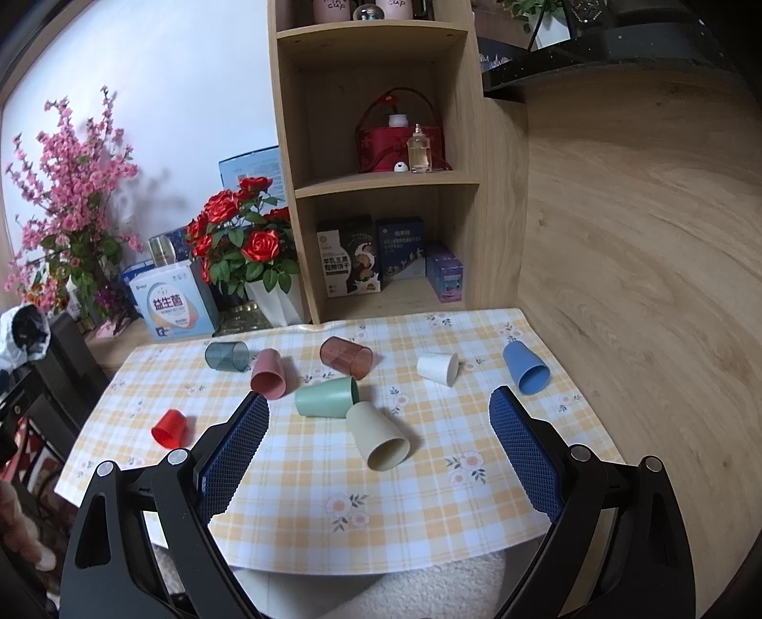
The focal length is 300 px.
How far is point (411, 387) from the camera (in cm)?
55.7
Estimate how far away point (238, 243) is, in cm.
54.3
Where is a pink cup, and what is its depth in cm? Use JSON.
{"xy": [268, 381], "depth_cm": 57.8}
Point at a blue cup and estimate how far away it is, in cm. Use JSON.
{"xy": [527, 368], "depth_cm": 47.6}
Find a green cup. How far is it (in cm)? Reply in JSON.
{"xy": [329, 398], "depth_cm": 47.7}
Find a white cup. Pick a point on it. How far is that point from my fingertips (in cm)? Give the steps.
Where the fingertips would meet: pixel (378, 397), depth ≈ 12.9 cm
White cup: pixel (435, 366), depth ≈ 53.4 cm
Ahead = object depth − fingertip depth = 53.4 − 12.9 = 40.5 cm
Right of the fingertips ≈ 10.9 cm
Down from the fingertips ≈ 5.6 cm
Straight-line distance = √(ahead² + right² + down²) = √(40.5² + 10.9² + 5.6²) = 42.3 cm
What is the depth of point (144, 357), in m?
0.703
